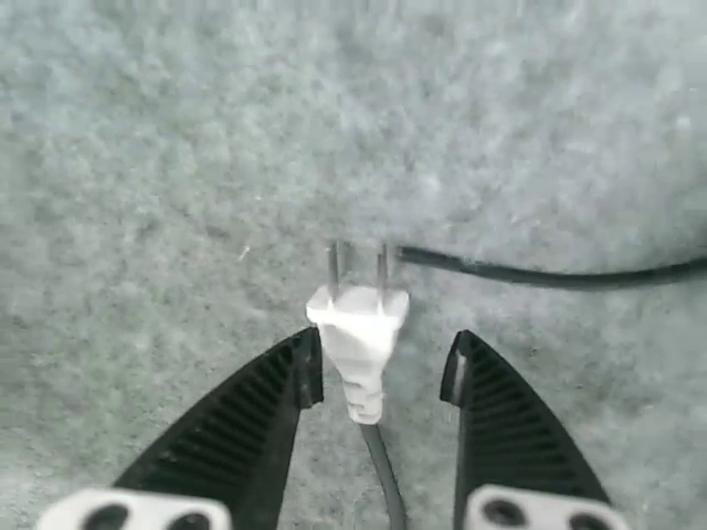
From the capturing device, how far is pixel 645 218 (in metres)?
0.117

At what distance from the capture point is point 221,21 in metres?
0.106

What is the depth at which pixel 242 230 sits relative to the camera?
5.00 inches

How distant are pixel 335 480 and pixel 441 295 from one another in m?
0.077

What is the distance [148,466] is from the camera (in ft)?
0.264

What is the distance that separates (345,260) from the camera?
128 millimetres

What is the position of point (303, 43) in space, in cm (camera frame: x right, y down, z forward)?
(-1.3, -4.7, 10.7)

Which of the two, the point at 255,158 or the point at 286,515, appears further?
the point at 286,515

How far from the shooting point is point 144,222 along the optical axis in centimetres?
12.8

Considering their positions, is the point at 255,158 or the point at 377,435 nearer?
the point at 255,158

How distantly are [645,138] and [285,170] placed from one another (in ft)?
0.266

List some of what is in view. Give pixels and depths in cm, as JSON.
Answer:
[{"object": "white two-prong plug", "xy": [360, 327], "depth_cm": 12.1}]

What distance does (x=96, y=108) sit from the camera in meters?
0.117

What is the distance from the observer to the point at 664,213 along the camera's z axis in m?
0.116

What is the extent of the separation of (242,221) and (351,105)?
40 mm

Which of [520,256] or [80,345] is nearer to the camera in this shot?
[520,256]

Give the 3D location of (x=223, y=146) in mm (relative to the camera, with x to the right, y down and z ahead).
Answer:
(-33, -28, 118)
